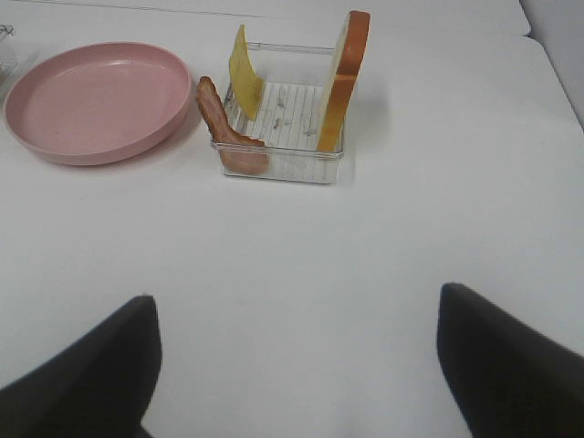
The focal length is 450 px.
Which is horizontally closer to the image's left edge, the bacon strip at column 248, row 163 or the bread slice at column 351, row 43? The bacon strip
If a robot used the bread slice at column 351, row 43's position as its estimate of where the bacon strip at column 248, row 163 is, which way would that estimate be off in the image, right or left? Right
